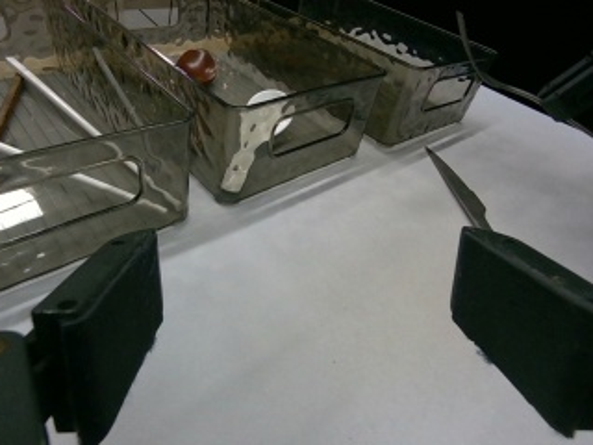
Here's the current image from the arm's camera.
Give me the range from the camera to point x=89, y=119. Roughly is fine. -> About 13 inches.
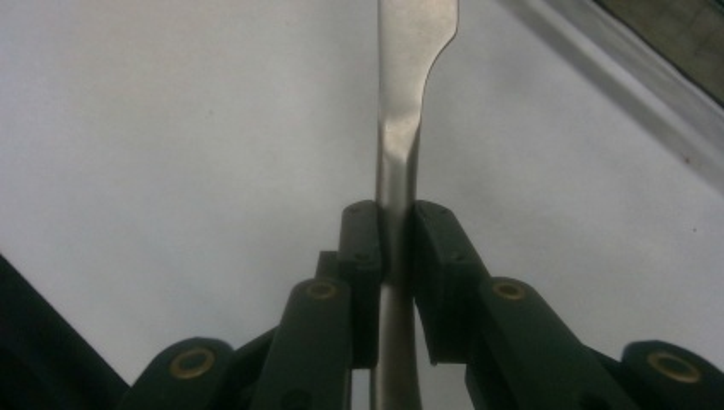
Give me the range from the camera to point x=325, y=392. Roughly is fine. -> About 2 inches.
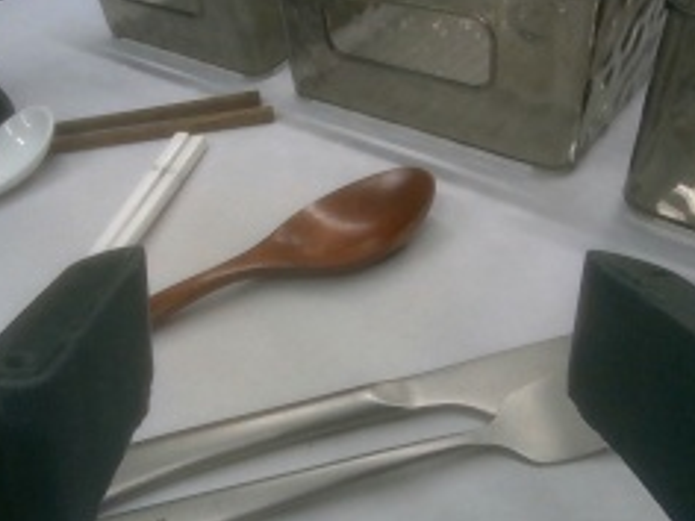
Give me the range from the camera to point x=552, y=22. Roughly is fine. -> About 9 inches.
